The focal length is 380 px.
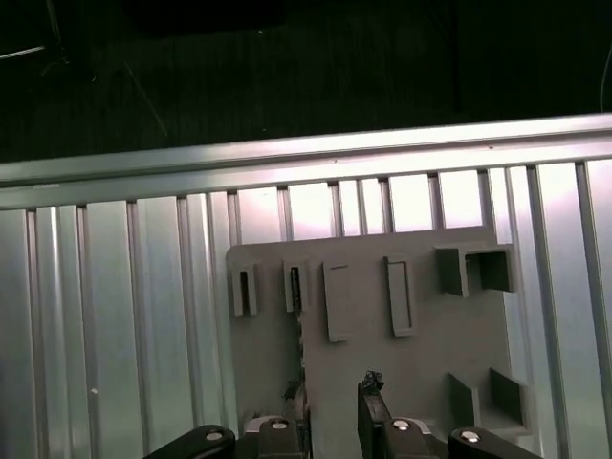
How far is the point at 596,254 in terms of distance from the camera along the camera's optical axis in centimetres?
29.8

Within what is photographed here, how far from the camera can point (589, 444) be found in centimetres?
29.2

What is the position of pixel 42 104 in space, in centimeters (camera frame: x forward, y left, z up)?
(110.7, 77.4, 38.4)

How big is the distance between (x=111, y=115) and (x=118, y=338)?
1022mm

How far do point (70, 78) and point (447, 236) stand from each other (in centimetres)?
123.8

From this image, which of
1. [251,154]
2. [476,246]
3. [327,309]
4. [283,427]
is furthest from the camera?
[251,154]

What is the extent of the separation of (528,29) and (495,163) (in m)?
1.139

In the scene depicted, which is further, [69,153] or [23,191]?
[69,153]

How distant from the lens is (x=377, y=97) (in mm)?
1114

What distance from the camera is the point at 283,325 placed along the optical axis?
11.24 inches

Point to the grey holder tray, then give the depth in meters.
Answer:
(421, 326), 0.287 meters

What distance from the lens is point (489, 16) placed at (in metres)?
1.136

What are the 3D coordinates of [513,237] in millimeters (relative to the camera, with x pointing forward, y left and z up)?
(299, -166, -2)

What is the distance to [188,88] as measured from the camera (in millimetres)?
1115

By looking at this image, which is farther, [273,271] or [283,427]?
[273,271]

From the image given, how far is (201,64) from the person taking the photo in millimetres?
1119

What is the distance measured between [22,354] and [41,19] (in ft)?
3.754

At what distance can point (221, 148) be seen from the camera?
29.7cm
